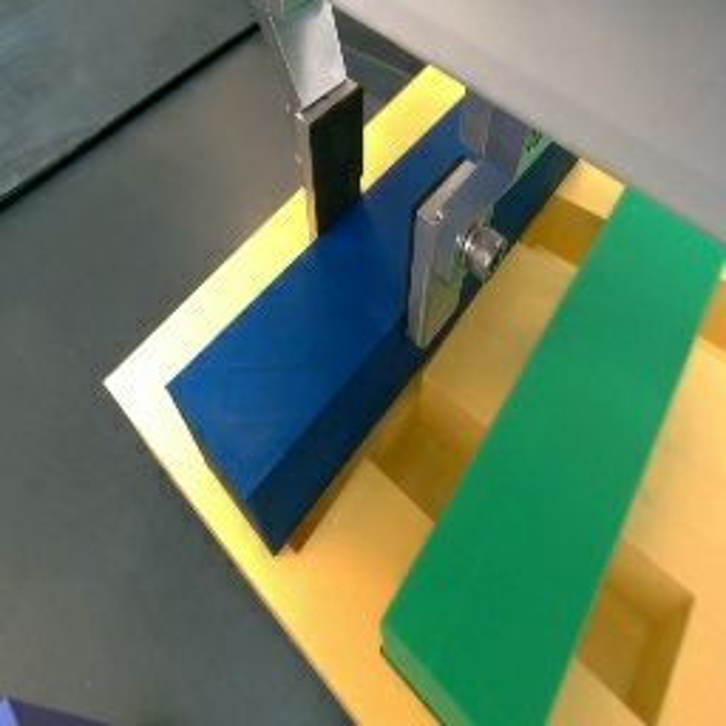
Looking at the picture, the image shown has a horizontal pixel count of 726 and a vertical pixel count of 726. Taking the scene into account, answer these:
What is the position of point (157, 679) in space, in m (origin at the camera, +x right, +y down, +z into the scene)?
(-0.079, 0.095, 0.175)

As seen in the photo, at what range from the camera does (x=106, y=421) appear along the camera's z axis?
0.233 metres

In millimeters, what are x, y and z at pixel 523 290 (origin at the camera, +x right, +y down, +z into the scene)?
(68, -22, 179)

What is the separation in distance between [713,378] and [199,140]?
34.3 centimetres

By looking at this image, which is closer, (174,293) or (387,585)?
(387,585)

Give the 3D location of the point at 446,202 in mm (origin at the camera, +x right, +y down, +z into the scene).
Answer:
(25, -32, 119)

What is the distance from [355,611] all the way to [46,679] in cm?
14.1

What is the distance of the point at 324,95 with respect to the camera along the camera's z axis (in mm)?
142

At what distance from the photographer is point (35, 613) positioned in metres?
0.190

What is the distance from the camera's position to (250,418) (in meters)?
0.130

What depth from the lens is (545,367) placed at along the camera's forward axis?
13.1 centimetres

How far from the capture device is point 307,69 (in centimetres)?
13.6

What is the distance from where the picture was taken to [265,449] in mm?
125

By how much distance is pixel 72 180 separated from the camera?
337 millimetres

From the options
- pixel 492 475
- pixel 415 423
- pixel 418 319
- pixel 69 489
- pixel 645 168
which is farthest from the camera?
pixel 69 489

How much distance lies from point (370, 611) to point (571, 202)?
0.165m

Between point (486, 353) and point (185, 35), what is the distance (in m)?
0.371

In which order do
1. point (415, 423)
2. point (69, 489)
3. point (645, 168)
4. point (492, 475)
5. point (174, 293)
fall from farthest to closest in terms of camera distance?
1. point (174, 293)
2. point (69, 489)
3. point (415, 423)
4. point (492, 475)
5. point (645, 168)

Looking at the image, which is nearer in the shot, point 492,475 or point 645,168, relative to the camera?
point 645,168

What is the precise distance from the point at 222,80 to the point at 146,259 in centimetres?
17.0

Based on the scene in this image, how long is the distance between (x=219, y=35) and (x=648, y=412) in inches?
16.71

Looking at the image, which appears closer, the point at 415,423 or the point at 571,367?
the point at 571,367

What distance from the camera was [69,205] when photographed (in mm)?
323
